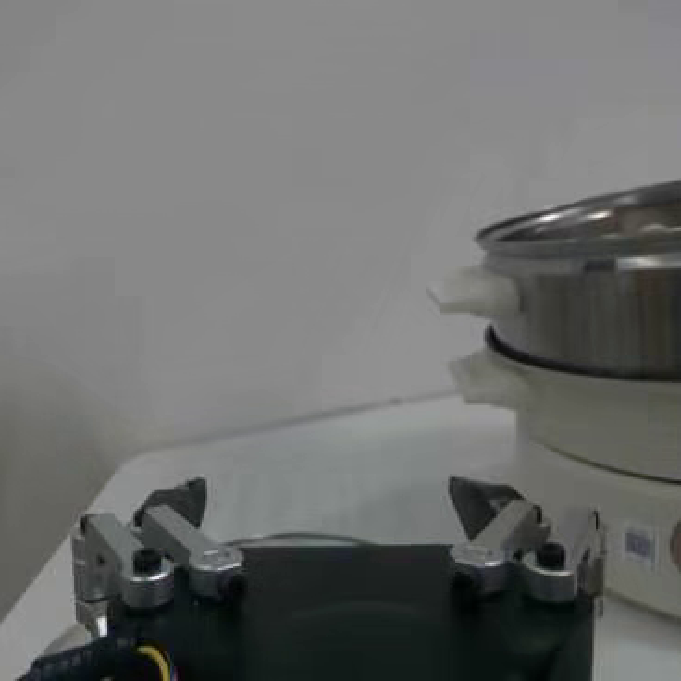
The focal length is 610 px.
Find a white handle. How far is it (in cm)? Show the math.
Pixel: (474, 291)
Endpoints: (430, 292), (517, 292)
Span in the image = 517 - 430 = 87 px
Real span ≈ 5.5 cm
Distance from the camera = focal length · real span / span in the image = 610 · 5.5 / 87 = 38.6 cm
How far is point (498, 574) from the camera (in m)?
0.152
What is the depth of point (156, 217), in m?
0.733
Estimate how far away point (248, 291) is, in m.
0.750
